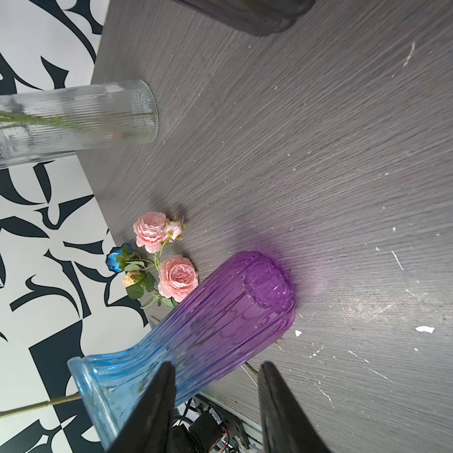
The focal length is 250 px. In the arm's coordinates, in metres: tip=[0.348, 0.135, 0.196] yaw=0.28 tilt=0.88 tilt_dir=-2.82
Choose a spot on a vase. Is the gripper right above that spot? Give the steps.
Vase: pixel (210, 335)
Spot straight below the gripper: (394, 222)
Offset right in the image ≈ -0.087 m
Offset up in the image ≈ -0.109 m
Image right, in the arm's axes = (cos(yaw), sin(yaw)) = (cos(0.28), sin(0.28)) = (0.961, 0.276)
Image up, in the arm's axes = (-sin(yaw), cos(yaw)) = (-0.276, 0.961)
Move = offset right × image right + offset up × image up = -0.087 × (0.961, 0.276) + (-0.109) × (-0.276, 0.961) = (-0.054, -0.129) m
Target = tip + move = (0.348, 0.135) + (-0.054, -0.129) = (0.294, 0.006) m
Distance to move = √((-0.054)² + (-0.129)²) = 0.140 m
Lined up (within 0.02 m)? 0.140 ≥ 0.02, so no
